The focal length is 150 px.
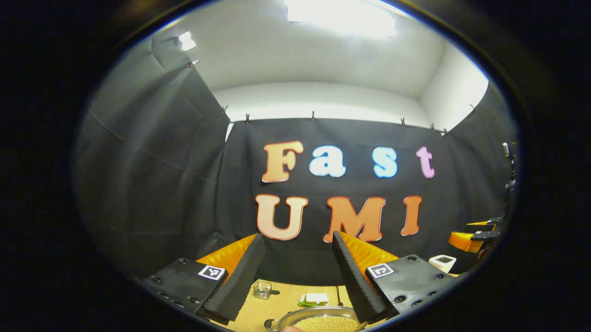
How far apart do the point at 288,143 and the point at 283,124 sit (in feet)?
0.681

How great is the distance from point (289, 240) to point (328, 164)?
0.603 metres

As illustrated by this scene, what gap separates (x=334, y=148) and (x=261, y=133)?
1.906ft

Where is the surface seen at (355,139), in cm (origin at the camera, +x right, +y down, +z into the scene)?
(46.5, -25.4, 105.4)

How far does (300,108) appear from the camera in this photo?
5.554ft

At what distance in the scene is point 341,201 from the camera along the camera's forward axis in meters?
0.827

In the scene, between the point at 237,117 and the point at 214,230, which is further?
the point at 237,117

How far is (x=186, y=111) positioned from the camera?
645 millimetres

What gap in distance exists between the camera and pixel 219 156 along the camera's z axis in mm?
1013

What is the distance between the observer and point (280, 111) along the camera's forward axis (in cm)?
169.7

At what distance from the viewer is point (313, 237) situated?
0.759 m

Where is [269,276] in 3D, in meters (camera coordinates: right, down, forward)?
(-0.166, 0.792, 0.689)

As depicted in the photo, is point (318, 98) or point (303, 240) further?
point (318, 98)

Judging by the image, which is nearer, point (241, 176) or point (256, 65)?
point (241, 176)

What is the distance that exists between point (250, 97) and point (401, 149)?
1.958 meters

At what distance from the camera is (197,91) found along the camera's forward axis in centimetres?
70.8

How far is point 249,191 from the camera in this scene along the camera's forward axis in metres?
0.927
